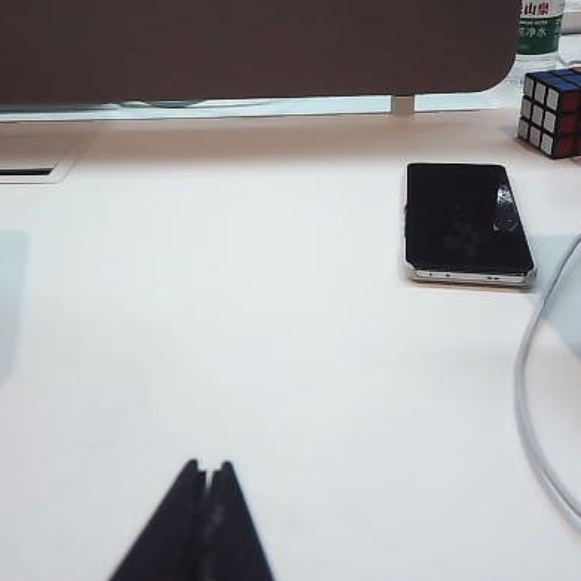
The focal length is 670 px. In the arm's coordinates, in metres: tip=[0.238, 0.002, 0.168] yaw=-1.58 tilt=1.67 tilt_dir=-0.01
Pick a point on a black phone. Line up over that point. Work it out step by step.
Black phone: at (465, 237)
Where the gripper would land: below the image
Offset right in the image ≈ 0.118 m
Offset up in the image ≈ 0.314 m
Image right, in the arm's axes = (cos(yaw), sin(yaw)) = (cos(-1.58), sin(-1.58)) = (-0.009, -1.000)
Image up, in the arm's axes = (-sin(yaw), cos(yaw)) = (1.000, -0.009)
Move = offset right * image right + offset up * image up = 0.118 * (-0.009, -1.000) + 0.314 * (1.000, -0.009) = (0.313, -0.121) m
New position = tip + move = (0.238, 0.002) + (0.313, -0.121) = (0.551, -0.119) m
Length of the move = sqrt(0.313^2 + (-0.121)^2) = 0.336 m
Lined up before moving (within 0.02 m)? 0.336 >= 0.02, so no
